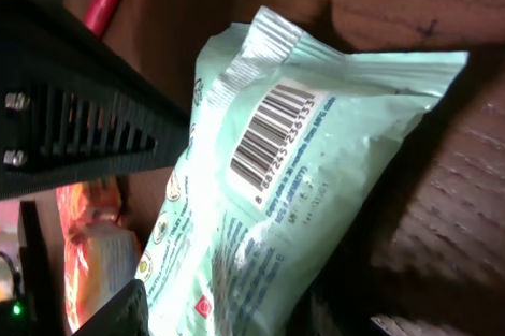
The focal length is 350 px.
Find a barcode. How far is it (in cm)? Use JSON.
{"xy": [280, 116], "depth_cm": 8.3}
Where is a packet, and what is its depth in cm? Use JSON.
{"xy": [306, 112], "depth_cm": 7.8}
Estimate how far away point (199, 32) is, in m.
0.143
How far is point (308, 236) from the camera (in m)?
0.080
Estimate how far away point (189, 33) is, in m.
0.150
